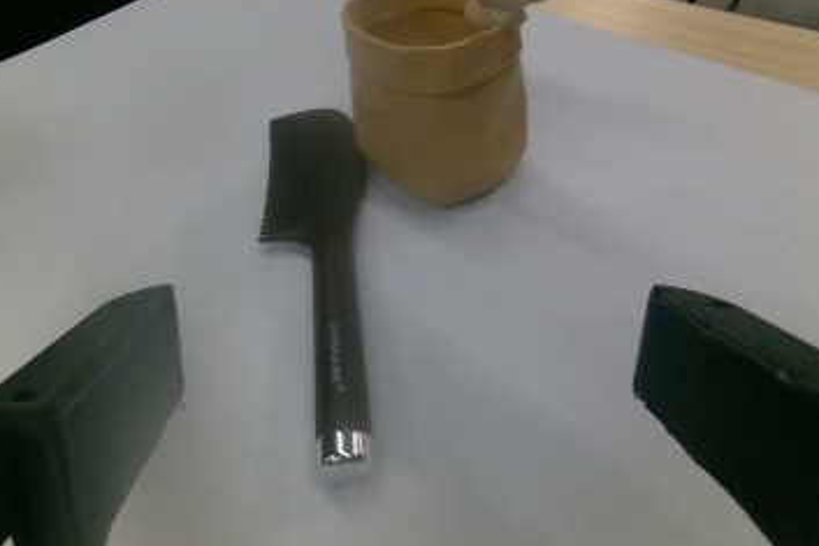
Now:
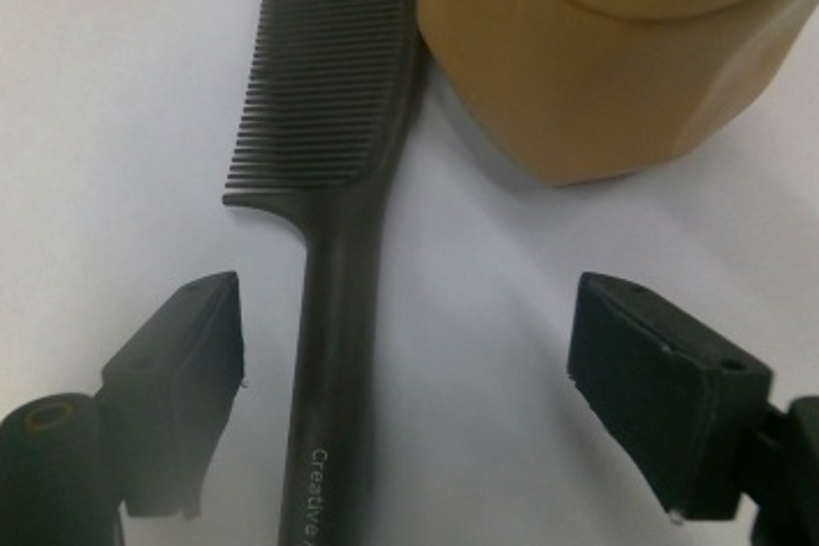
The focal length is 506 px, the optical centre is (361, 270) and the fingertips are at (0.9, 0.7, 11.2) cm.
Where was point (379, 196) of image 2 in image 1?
[349, 220]
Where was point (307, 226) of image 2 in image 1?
[309, 242]
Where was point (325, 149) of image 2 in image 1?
[316, 203]
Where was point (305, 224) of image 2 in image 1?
[307, 241]
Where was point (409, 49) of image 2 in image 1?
[355, 157]
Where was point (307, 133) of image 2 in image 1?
[304, 198]
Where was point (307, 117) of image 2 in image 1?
[303, 191]
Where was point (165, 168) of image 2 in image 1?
[219, 235]
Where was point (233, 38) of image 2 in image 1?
[253, 173]
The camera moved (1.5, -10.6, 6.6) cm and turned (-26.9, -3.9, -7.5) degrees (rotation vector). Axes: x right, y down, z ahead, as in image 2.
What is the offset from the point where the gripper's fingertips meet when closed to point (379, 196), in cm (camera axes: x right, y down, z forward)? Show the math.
In image 1: (349, 220)
Lens distortion: small
With the camera's turn undone = (349, 220) rotated by (26.9, 3.9, 7.5) degrees = (411, -51)
Shift in y = -51 - 196 = -247 px
Pixels from centre = -51 - 270 = -321 px
Depth = (focal length * move down - pixels from centre * move ahead) / shift = (506 * (-10.6) - (-321) * 6.6) / (-247) = (-5363.6 - (-2118.6)) / (-247) = -3245 / (-247) = 13.1 cm
Right of the camera = (x - centre x) * depth / focal length = (379 - 361) * 13.1 / 506 = 0.5 cm
Down from the camera = (y - centre y) * depth / focal length = (196 - 270) * 13.1 / 506 = -1.9 cm
From the fingertips = (right, down, depth) - fingertips = (0.5, -1.9, 13.1) - (0.9, 0.7, 11.2) = (-0.4, -2.6, 1.9) cm
Would closing now pinch that exact spot? no
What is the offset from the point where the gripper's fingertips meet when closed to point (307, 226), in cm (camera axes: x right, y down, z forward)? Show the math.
In image 1: (309, 242)
Lens distortion: small
With the camera's turn undone = (309, 242) rotated by (26.9, 3.9, 7.5) degrees = (361, -27)
Shift in y = -27 - 226 = -253 px
Pixels from centre = -27 - 270 = -297 px
Depth = (focal length * move down - pixels from centre * move ahead) / shift = (506 * (-10.6) - (-297) * 6.6) / (-253) = (-5363.6 - (-1960.2)) / (-253) = -3403.4 / (-253) = 13.5 cm
Right of the camera = (x - centre x) * depth / focal length = (307 - 361) * 13.5 / 506 = -1.4 cm
Down from the camera = (y - centre y) * depth / focal length = (226 - 270) * 13.5 / 506 = -1.2 cm
From the fingertips = (right, down, depth) - fingertips = (-1.4, -1.2, 13.5) - (0.9, 0.7, 11.2) = (-2.3, -1.9, 2.3) cm
Would closing now pinch that exact spot? no
